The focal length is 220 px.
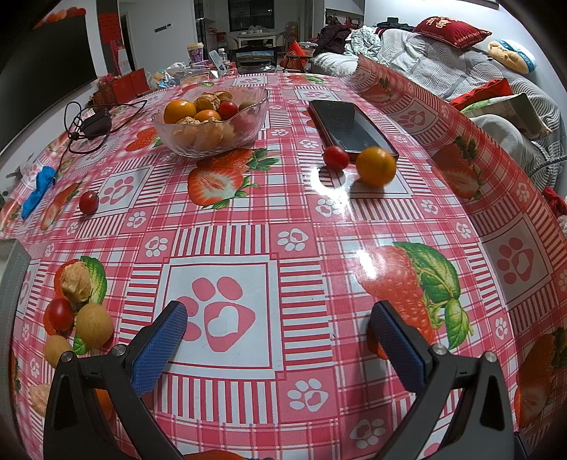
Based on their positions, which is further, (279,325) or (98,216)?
(98,216)

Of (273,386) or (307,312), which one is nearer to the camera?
(273,386)

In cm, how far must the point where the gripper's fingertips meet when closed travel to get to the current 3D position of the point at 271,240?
3.7

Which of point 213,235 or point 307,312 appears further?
point 213,235

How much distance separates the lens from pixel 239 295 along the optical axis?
11.7 cm

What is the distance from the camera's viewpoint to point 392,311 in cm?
9.0

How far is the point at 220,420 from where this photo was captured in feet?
0.25

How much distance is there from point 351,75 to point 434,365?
583mm

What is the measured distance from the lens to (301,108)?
274 millimetres

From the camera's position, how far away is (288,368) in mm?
94

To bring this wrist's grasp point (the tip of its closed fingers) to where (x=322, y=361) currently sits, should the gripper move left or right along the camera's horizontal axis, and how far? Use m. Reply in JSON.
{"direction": "right", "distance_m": 0.022}

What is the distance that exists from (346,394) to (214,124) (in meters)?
0.21

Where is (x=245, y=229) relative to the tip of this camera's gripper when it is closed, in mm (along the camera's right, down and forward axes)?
(-21, -43, 13)

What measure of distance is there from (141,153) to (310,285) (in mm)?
253

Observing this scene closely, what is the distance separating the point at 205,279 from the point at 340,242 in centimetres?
8.8

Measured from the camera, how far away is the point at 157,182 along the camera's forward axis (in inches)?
7.05

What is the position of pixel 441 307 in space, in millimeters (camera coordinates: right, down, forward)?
(105, 42, 107)

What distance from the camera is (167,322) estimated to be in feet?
0.28

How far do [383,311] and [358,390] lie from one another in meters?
0.04

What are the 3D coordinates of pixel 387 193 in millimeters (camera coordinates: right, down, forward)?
(93, -41, 166)

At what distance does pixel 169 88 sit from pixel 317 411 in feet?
2.18

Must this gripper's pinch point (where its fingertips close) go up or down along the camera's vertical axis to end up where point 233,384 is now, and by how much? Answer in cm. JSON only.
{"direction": "down", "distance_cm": 3.5}

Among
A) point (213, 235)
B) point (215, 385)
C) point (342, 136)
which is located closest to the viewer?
point (215, 385)

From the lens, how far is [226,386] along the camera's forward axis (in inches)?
3.46

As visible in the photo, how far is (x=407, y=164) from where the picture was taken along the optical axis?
19.4 cm

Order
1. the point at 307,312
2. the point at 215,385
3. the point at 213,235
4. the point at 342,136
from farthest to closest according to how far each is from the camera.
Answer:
1. the point at 342,136
2. the point at 213,235
3. the point at 307,312
4. the point at 215,385

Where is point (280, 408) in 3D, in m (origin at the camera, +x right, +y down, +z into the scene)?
(0.001, 0.080, 0.082)
